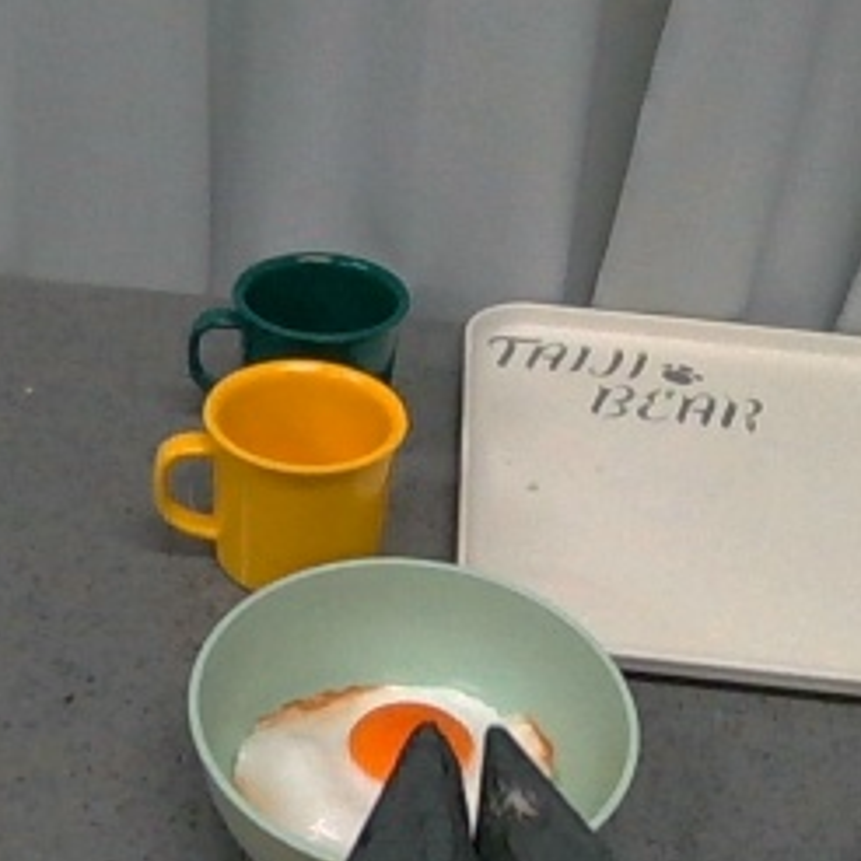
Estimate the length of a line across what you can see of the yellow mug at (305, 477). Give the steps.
Real size ≈ 8.7 cm
Edges: (162, 444), (387, 497)
Size in pixels = √((387 − 162)² + (497 − 444)²) = 231 px
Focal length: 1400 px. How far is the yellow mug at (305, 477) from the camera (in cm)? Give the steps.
Depth = focal length × real size / size in pixels = 1400 × 8.7 / 231 = 52.7 cm
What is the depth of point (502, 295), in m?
0.739
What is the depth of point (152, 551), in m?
0.568
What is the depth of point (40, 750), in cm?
47.4
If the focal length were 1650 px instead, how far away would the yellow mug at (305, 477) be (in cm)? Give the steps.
Depth = focal length × real size / size in pixels = 1650 × 8.7 / 231 = 62.1 cm
